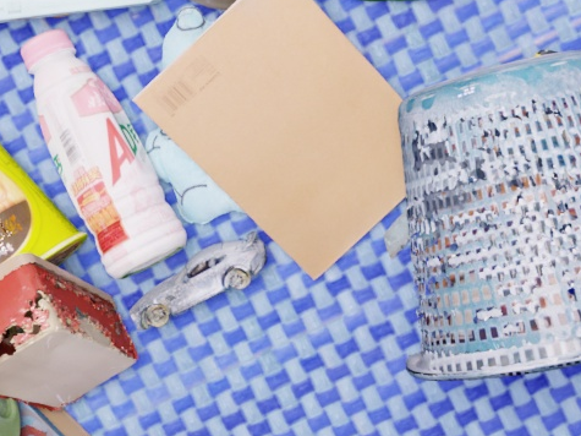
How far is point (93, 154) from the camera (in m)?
0.84
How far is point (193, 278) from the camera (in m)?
0.87
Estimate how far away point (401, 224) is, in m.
0.88
